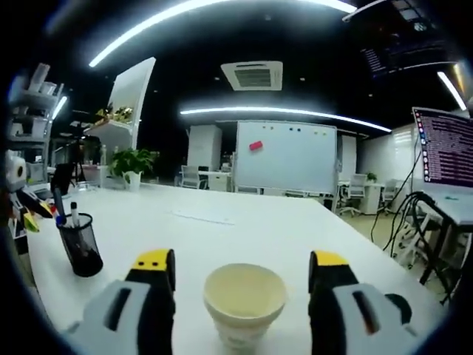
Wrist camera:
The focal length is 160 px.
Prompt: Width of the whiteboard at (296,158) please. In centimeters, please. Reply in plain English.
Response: The true width of the whiteboard at (296,158) is 57.6 centimeters.

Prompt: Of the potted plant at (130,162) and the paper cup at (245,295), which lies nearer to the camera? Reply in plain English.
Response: Of the potted plant at (130,162) and the paper cup at (245,295), the one in front from the camera's view is the paper cup.

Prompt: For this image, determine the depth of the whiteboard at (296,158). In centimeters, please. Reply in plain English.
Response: In camera coordinates, the whiteboard at (296,158) has a depth of 125.0 centimeters.

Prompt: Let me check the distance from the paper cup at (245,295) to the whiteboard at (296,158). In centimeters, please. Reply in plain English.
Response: The real-world distance between the paper cup at (245,295) and the whiteboard at (296,158) is approximately 126.2 centimeters.

